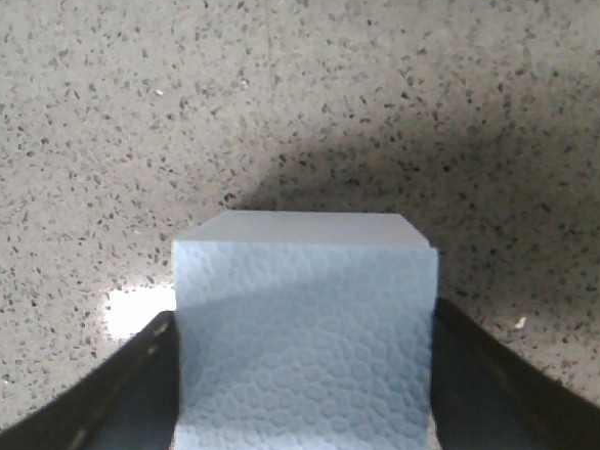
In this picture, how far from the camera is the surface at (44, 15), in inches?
approx. 6.9 in

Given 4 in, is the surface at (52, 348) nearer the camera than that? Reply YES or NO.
NO

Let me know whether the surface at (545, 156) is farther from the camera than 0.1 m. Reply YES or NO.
YES

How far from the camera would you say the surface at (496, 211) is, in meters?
approx. 0.168 m

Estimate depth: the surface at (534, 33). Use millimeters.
approx. 160 mm

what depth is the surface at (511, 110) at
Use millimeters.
approx. 163 mm

